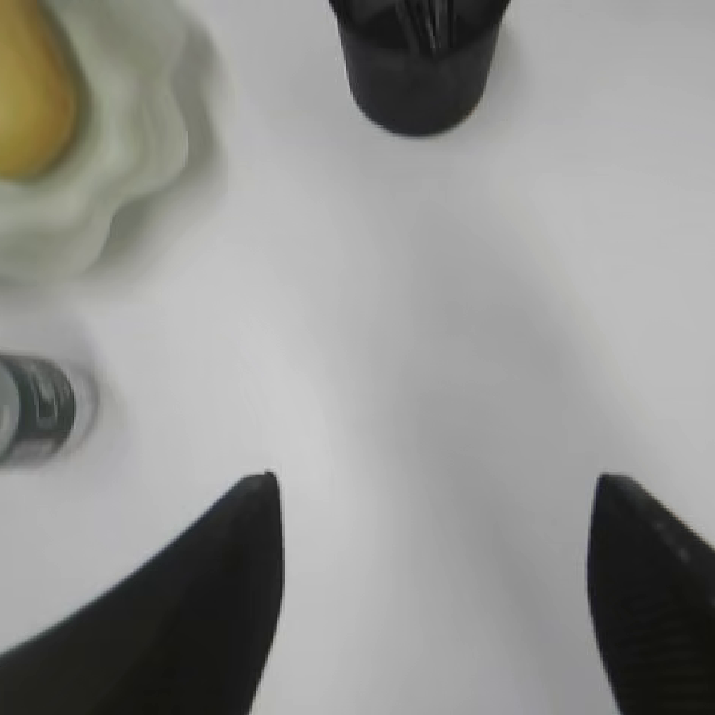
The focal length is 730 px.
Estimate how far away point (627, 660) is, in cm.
10.1
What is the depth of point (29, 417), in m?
0.31
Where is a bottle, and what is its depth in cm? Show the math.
Location: (17, 410)
Opposite edges: (19, 356), (19, 465)
Span in pixels = 465 - 356 = 109 px
True span: about 4.7 cm
Distance = focal length * true span / span in pixels = 730 * 4.7 / 109 = 31.5 cm
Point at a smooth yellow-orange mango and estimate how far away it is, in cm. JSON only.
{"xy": [9, 90], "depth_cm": 35.3}
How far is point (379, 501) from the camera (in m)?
0.38
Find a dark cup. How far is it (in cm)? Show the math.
Location: (413, 93)
Opposite edges: (346, 67), (489, 67)
Span in pixels = 489 - 346 = 143 px
True span: about 7.0 cm
Distance = focal length * true span / span in pixels = 730 * 7.0 / 143 = 35.7 cm
